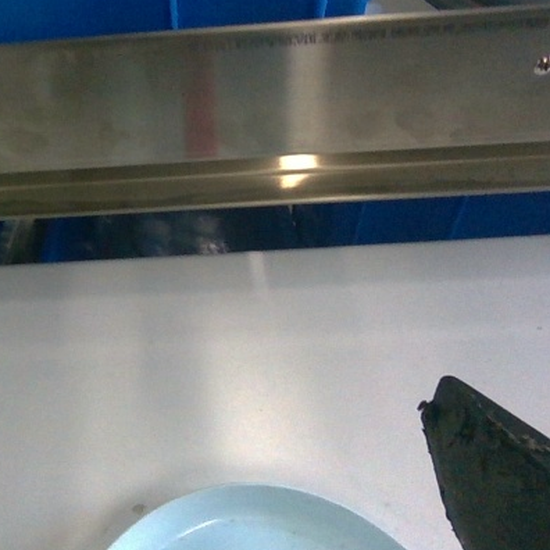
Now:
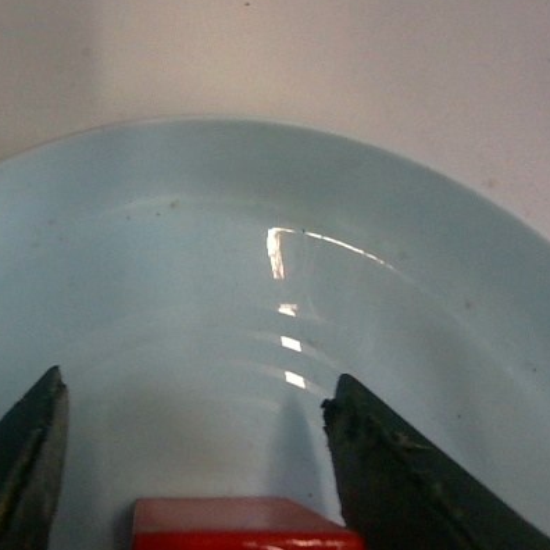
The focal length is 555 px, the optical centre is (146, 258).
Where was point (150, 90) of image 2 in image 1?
[219, 461]
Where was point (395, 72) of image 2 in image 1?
[343, 447]
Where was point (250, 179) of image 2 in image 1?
[270, 517]
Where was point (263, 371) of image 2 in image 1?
out of view
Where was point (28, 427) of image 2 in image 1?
on the gripper
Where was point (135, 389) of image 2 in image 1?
out of view
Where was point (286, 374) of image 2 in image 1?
out of view
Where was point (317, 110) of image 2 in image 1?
[304, 471]
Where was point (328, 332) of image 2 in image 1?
out of view
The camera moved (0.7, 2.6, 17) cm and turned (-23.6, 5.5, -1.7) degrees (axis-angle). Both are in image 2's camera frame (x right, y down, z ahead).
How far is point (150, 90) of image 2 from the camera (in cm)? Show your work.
Match in image 1: (219, 461)
Lens distortion: small
Corrected for the turn = (219, 461) rotated by (23.6, -5.5, 1.7) degrees = (160, 224)
Disparity in y = 224 - 90 = 134 px
Pixels from centre = 224 - 258 = -34 px
Depth = (focal length * move down - pixels from centre * move ahead) / disparity = (555 * 2.6 - (-34) * 17) / 134 = (1443 - (-578)) / 134 = 2021 / 134 = 15.1 cm
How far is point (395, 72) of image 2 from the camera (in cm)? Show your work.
Match in image 1: (343, 447)
Lens distortion: small
Corrected for the turn = (343, 447) rotated by (23.6, -5.5, 1.7) degrees = (274, 214)
Disparity in y = 214 - 72 = 142 px
Pixels from centre = 214 - 258 = -44 px
Depth = (focal length * move down - pixels from centre * move ahead) / disparity = (555 * 2.6 - (-44) * 17) / 142 = (1443 - (-748)) / 142 = 2191 / 142 = 15.4 cm
